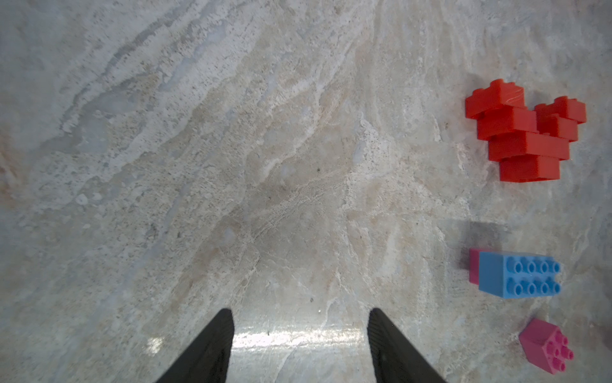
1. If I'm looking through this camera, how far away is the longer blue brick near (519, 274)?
Roughly 0.176 m
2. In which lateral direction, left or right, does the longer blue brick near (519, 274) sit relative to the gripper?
Right
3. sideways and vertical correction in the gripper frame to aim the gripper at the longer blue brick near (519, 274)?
0.180 m to the right; 0.046 m down
